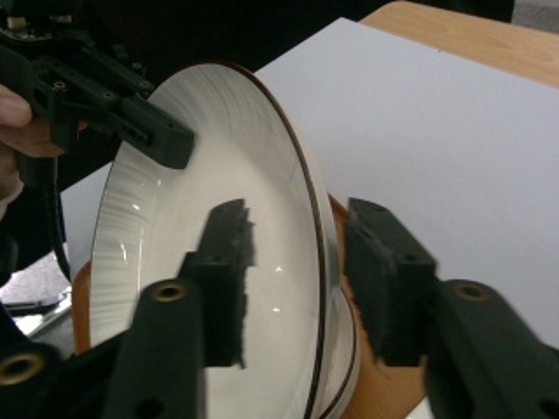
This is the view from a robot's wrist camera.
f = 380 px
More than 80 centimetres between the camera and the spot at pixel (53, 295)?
yes
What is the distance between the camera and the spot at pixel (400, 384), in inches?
roughly 9.3 inches
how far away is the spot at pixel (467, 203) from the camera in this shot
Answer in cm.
roughly 30.8 centimetres
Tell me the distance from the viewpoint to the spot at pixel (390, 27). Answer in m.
roughly 0.555 metres
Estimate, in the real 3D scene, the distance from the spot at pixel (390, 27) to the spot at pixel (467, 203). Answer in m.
roughly 0.359 metres
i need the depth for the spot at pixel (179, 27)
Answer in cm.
roughly 111.9 centimetres
